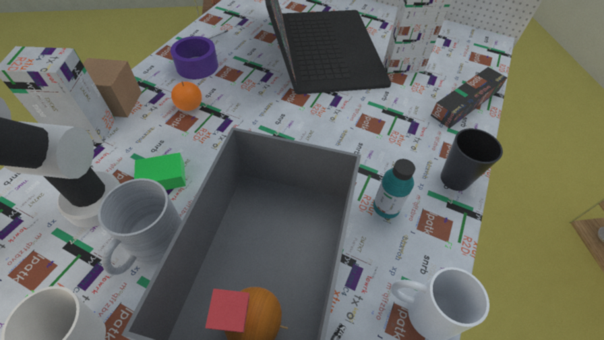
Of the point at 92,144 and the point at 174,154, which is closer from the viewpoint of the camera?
the point at 92,144

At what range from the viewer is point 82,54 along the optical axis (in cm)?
233.3

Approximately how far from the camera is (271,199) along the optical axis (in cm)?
57.3

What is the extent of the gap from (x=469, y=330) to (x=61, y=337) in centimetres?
140.7

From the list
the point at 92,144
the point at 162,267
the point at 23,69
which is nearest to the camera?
the point at 162,267

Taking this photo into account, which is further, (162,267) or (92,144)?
(92,144)

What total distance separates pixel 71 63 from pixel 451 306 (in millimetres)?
695

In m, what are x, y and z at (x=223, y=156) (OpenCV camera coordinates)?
(-0.115, -0.019, 0.490)

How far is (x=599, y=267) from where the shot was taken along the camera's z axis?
151.7 cm

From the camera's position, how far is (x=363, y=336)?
45.2cm

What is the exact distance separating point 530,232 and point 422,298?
152.9cm

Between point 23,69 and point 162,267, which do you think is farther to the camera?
point 23,69

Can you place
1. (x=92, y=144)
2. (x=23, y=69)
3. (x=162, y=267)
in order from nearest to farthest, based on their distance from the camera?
(x=162, y=267) < (x=92, y=144) < (x=23, y=69)

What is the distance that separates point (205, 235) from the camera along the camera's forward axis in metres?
0.49

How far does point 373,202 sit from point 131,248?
381mm

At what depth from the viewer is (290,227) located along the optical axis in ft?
1.78

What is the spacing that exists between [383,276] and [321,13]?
72.9 cm

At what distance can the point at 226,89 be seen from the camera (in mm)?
742

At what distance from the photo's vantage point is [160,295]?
390 millimetres

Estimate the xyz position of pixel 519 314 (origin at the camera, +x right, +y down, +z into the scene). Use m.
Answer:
(0.903, 0.598, 1.385)

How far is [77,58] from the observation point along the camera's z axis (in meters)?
0.56

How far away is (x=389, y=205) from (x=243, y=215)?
0.781 ft

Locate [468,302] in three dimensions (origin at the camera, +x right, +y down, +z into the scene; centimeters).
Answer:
(21.7, 17.2, 43.4)
